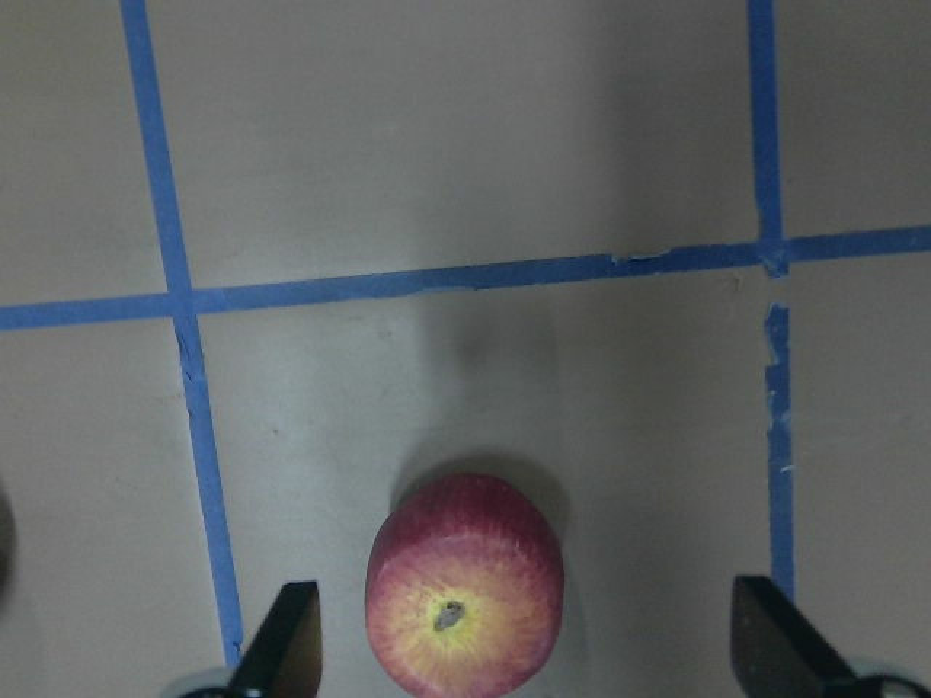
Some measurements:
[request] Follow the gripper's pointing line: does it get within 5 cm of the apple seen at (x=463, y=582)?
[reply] Yep.
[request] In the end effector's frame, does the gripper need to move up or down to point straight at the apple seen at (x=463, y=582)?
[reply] Down.
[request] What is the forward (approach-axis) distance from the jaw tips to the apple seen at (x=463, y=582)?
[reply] 2.5 in.
